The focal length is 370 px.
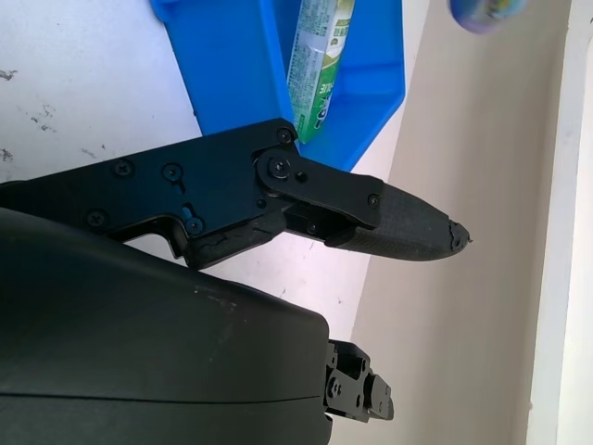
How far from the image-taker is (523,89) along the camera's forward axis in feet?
1.622

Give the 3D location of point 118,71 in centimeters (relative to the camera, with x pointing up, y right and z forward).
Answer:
(7.6, -9.3, 18.0)

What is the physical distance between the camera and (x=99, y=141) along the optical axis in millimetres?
178

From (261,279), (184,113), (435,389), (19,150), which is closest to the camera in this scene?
(19,150)

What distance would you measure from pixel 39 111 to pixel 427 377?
47.5 centimetres

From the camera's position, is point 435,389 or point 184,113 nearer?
point 184,113

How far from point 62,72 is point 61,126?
23 millimetres

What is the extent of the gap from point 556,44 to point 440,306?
1.272ft

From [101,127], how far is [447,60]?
546 millimetres

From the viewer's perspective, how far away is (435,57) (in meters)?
0.578

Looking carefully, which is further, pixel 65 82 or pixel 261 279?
pixel 261 279

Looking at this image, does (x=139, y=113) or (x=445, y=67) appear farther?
(x=445, y=67)

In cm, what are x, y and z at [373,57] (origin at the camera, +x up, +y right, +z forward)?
(15.8, 6.6, 34.4)

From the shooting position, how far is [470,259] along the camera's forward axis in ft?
1.548

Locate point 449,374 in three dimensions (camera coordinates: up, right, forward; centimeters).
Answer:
(-18.6, 18.0, 44.8)

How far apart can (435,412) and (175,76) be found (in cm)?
46.0

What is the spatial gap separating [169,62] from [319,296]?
284 mm

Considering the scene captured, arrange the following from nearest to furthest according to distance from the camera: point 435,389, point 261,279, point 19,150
point 19,150
point 261,279
point 435,389

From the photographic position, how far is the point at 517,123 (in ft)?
1.599

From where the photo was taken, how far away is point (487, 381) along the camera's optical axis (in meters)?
0.426

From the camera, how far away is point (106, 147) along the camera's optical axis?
0.181 meters

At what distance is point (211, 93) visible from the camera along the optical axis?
0.687 feet

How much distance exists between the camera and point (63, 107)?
0.530 feet
